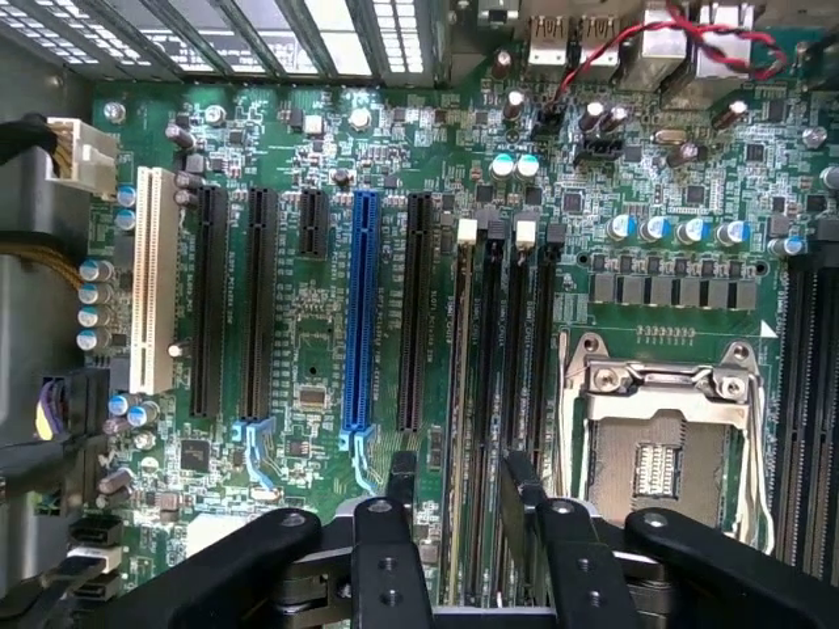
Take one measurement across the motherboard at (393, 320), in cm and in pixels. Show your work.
Actual size ~ 26.8 cm
Opposite edges: (86, 305), (781, 340)
Apparent size = sqrt((781 - 86)**2 + (340 - 305)**2) = 696 px
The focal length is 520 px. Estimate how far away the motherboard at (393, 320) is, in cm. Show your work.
Distance from the camera = focal length * actual size / apparent size = 520 * 26.8 / 696 = 20.0 cm
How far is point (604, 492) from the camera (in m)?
0.195
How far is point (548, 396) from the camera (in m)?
0.196
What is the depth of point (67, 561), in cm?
20.0
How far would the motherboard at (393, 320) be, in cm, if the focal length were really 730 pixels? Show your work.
Distance from the camera = focal length * actual size / apparent size = 730 * 26.8 / 696 = 28.1 cm
